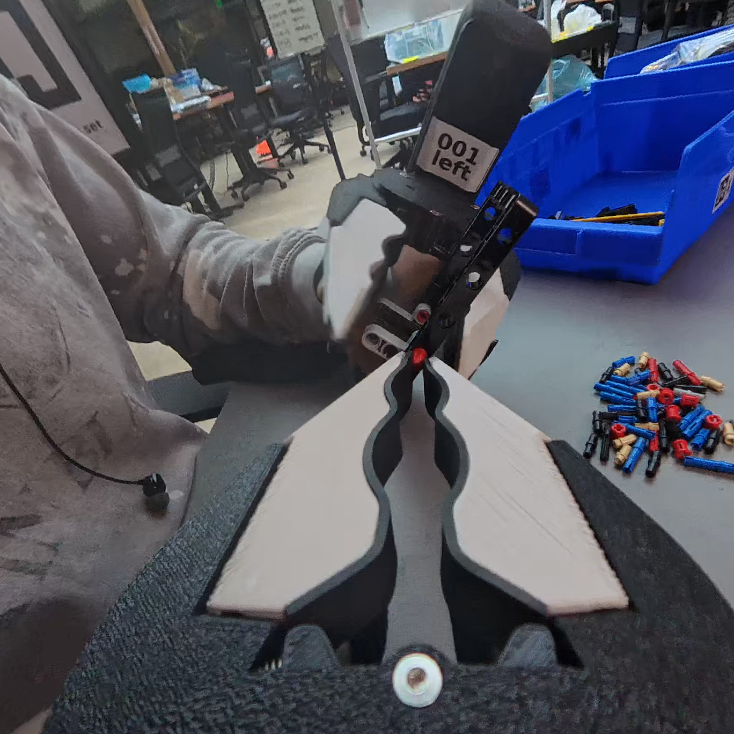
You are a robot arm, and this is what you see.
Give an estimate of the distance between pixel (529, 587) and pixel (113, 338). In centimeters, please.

32.7

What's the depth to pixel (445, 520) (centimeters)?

7.4

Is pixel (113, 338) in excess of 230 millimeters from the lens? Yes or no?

yes

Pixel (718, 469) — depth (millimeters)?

188

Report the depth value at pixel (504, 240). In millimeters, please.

133

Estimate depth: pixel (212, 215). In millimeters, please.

4258

